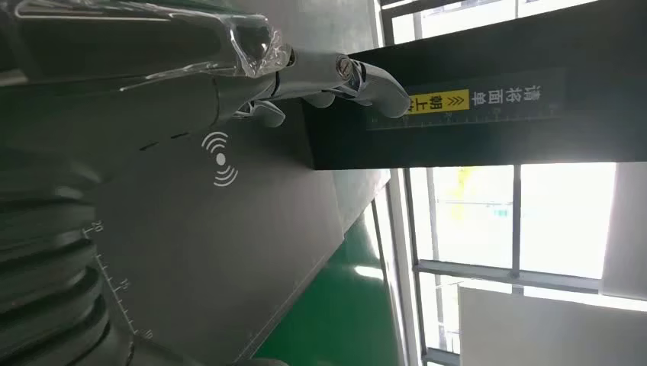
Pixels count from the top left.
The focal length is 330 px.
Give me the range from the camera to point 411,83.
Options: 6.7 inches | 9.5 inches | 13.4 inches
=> 13.4 inches
